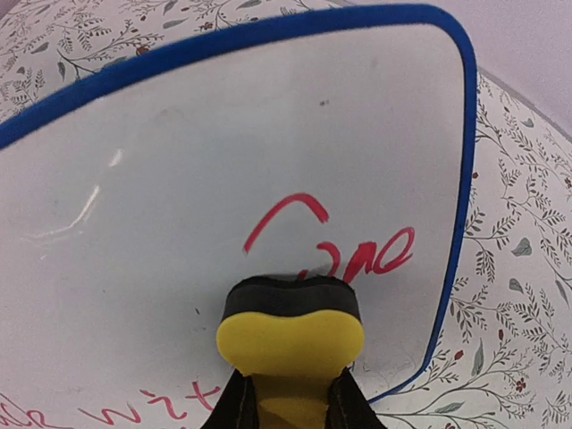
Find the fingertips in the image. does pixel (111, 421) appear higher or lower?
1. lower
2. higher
1.
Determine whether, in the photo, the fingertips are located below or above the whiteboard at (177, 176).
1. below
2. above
1.
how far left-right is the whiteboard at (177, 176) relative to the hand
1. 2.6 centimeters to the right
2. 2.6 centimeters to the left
2.
